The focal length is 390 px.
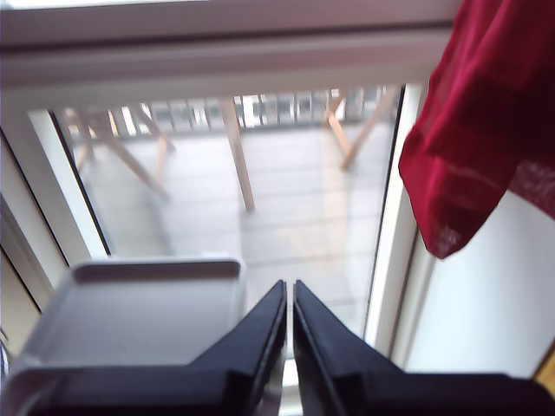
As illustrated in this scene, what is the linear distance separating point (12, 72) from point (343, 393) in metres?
0.59

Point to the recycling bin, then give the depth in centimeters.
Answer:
[131, 302], 51.6 centimeters

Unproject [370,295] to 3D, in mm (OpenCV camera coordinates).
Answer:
(232, 231, 1042)

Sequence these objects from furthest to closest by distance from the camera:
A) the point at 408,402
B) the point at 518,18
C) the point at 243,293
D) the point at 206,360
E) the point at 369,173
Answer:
1. the point at 369,173
2. the point at 243,293
3. the point at 518,18
4. the point at 206,360
5. the point at 408,402

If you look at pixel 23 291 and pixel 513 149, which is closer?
pixel 513 149

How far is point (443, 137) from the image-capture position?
0.30 metres

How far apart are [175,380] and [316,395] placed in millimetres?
43

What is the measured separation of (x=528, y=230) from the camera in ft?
1.81

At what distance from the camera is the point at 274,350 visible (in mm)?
96

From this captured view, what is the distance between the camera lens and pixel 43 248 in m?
0.66

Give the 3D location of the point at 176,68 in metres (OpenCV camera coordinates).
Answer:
(-0.142, -0.187, 0.528)

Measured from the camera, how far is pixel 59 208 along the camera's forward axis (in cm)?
62.7

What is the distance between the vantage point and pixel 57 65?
0.50 m

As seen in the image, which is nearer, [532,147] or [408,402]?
[408,402]

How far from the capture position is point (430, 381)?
5.6 cm

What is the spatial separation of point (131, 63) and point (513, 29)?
440mm

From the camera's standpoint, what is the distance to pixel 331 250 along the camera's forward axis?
0.93 meters

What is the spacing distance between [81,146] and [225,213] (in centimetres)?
29.0
